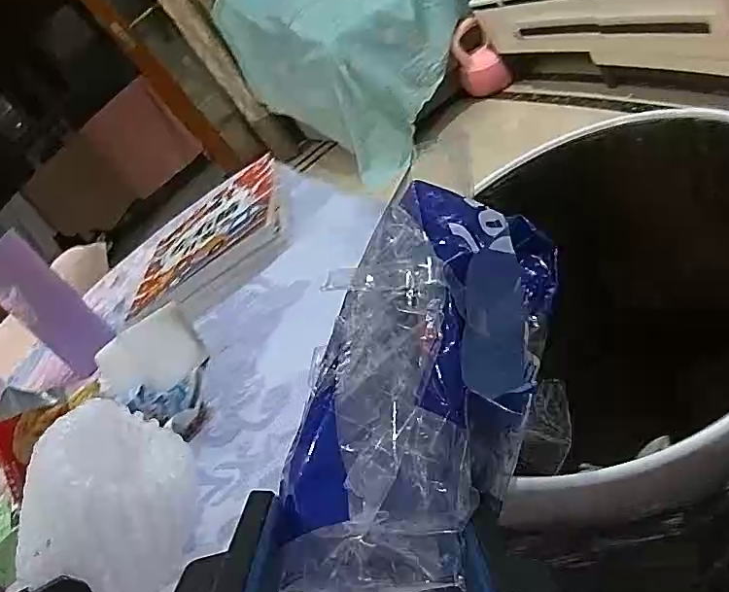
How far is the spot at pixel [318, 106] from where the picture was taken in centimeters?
Roughly 199 cm.

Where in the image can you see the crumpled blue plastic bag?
[429, 367]

